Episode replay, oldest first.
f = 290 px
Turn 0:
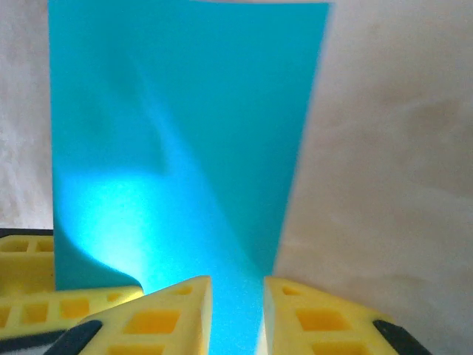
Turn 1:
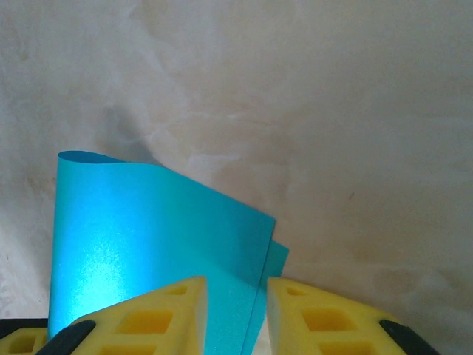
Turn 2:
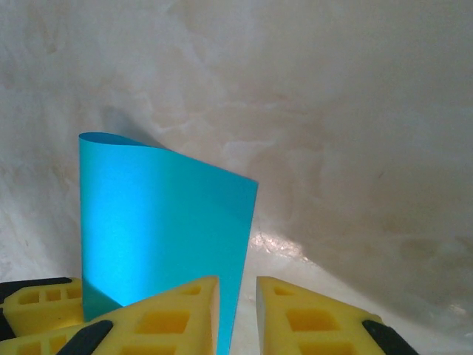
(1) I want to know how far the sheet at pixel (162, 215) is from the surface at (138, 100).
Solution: approx. 0.054 metres
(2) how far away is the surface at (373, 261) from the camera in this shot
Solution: approx. 0.090 metres
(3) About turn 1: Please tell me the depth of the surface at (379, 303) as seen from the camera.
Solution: approx. 0.074 metres
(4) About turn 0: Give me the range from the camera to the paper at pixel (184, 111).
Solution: approx. 0.101 metres
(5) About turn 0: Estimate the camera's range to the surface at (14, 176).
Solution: approx. 0.253 metres
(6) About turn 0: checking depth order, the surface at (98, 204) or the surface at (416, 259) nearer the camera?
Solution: the surface at (416, 259)
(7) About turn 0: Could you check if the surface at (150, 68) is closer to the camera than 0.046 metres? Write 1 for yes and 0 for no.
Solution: 0
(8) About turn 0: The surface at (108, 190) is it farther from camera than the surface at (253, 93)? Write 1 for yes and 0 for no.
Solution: 1
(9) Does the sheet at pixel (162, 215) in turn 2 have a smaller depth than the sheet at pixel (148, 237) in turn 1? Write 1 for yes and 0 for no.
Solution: 0
